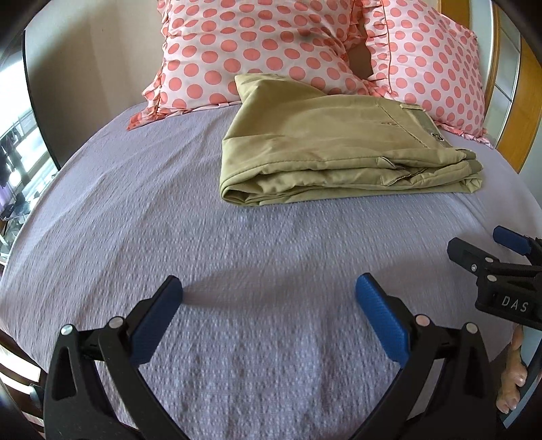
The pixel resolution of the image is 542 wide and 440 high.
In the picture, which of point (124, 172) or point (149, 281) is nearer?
point (149, 281)

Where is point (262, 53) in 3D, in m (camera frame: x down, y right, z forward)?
(-0.288, -0.014, 0.272)

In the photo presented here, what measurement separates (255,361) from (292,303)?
37 millimetres

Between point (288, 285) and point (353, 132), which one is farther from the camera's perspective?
point (353, 132)

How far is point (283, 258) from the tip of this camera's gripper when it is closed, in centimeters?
1.6

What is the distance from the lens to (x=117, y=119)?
333 millimetres

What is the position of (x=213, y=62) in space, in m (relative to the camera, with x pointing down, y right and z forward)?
(-0.267, -0.095, 0.267)

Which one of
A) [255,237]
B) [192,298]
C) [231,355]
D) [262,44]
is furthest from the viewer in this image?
[262,44]

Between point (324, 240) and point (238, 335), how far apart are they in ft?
0.26

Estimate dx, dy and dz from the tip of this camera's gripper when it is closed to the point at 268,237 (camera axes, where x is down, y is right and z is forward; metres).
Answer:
(-0.024, -0.001, 0.003)

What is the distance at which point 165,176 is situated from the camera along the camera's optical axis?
18.0 cm

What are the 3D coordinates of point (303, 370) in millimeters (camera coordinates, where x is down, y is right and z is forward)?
(73, 16, 82)

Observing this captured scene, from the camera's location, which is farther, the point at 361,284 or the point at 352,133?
the point at 352,133

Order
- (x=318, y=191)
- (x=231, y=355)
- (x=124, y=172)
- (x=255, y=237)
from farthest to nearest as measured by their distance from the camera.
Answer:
(x=124, y=172), (x=318, y=191), (x=255, y=237), (x=231, y=355)

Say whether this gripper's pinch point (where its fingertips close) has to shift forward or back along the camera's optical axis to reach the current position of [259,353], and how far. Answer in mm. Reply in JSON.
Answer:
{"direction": "back", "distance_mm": 43}

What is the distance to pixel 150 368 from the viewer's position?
7.6 cm

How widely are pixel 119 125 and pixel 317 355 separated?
1.560ft

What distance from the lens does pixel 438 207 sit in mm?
153

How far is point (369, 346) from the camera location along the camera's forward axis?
8.7 cm

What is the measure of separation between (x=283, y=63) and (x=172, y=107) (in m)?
0.21

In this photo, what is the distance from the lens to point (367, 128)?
20.7 centimetres

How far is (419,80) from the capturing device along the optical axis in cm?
27.9

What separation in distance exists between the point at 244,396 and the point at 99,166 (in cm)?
31.1

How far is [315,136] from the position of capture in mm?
190

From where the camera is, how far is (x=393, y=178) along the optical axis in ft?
0.47

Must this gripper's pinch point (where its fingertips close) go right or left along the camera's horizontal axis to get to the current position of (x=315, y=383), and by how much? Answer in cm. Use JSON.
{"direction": "right", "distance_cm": 2.2}

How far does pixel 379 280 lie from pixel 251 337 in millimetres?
82
